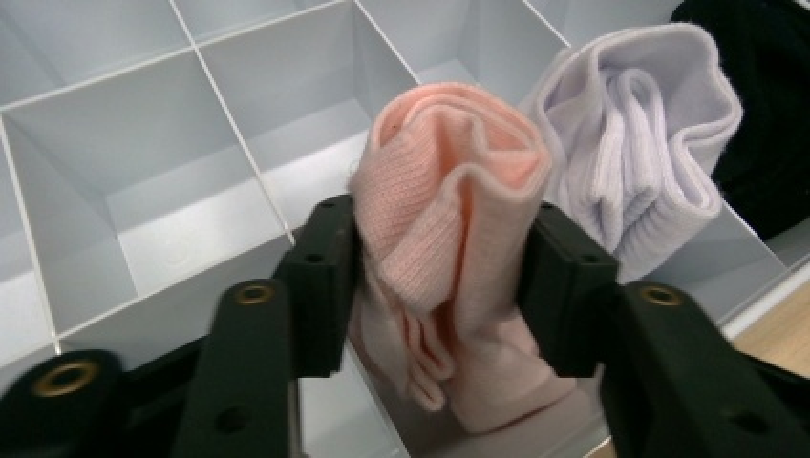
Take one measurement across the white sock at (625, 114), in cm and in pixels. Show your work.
Physical size: about 5.6 cm
Endpoints: (573, 54), (715, 216)
Size in pixels = sqrt((715 - 573)^2 + (216 - 54)^2) = 215 px
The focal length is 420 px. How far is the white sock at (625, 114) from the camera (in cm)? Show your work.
Depth = focal length * physical size / size in pixels = 420 * 5.6 / 215 = 10.9 cm
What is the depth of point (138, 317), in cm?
11.3
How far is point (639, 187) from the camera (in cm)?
10.8
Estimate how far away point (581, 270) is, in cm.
7.2
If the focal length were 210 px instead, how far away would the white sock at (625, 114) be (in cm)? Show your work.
Depth = focal length * physical size / size in pixels = 210 * 5.6 / 215 = 5.5 cm
